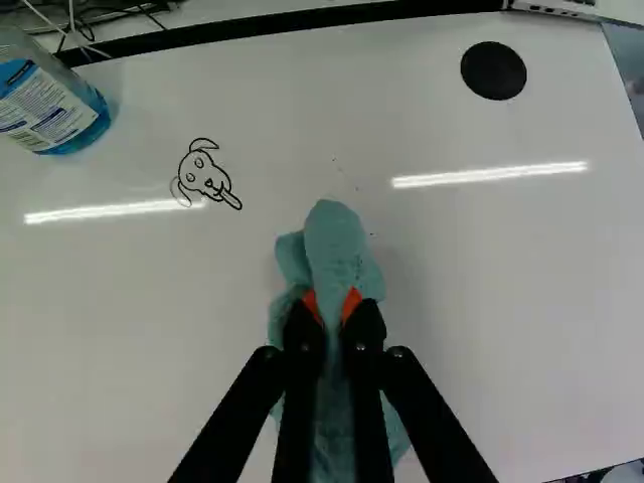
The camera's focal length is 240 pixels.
<question>Suppose a tracker confused the two and placed the dog doodle at the black disc's location. In the image, is its error toward the left or right?
1: left
2: right</question>
<answer>2</answer>
<question>After exchanging the two side halves of this picture, would the right half contain the dog doodle?
1: yes
2: no</question>
<answer>1</answer>
<question>Printing this photo line by line beginning at the top, would the black disc start printing earlier than the dog doodle?
1: no
2: yes</question>
<answer>2</answer>
<question>Which side edge, left or right, would the black disc leave the frame through if it took the longest horizontal path out?
1: left
2: right</question>
<answer>1</answer>
